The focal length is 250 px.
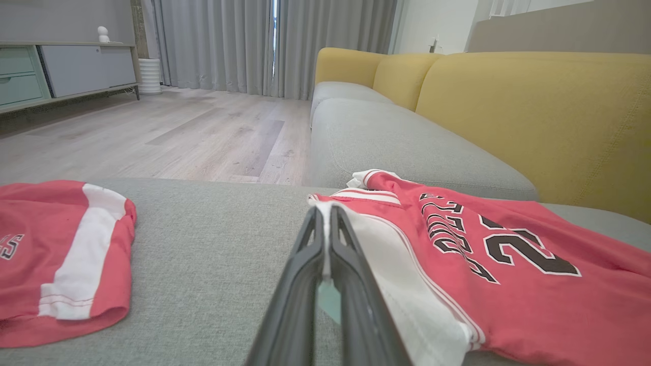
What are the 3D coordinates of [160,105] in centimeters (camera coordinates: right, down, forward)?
(-153.8, -82.6, 227.4)

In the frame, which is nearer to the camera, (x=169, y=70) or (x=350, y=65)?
(x=350, y=65)

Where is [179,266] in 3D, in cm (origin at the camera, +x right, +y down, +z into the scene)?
(-12.7, 6.3, 21.3)

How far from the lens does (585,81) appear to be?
578 millimetres

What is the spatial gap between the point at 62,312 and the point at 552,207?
64.9 centimetres

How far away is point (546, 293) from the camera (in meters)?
0.215

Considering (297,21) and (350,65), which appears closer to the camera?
(350,65)

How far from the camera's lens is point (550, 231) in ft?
0.921

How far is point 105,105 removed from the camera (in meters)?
2.063

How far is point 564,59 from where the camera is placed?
0.663 m

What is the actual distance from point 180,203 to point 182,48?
3704mm

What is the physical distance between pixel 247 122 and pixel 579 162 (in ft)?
6.700

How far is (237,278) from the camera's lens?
208mm

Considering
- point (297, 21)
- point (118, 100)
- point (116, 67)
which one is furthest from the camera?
point (297, 21)

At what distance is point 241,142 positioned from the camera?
1618mm

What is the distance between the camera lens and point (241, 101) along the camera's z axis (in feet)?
9.170

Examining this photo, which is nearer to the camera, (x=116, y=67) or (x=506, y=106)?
(x=506, y=106)

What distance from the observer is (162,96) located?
259.2 centimetres

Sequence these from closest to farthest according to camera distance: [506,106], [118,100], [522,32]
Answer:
[506,106] < [522,32] < [118,100]

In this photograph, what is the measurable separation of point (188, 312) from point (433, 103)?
144.4 cm

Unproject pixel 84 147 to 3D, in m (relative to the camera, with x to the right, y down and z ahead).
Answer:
(-1.300, -0.251, 1.288)

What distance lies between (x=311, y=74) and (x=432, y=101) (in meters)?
2.367

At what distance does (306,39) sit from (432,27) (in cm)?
165.0
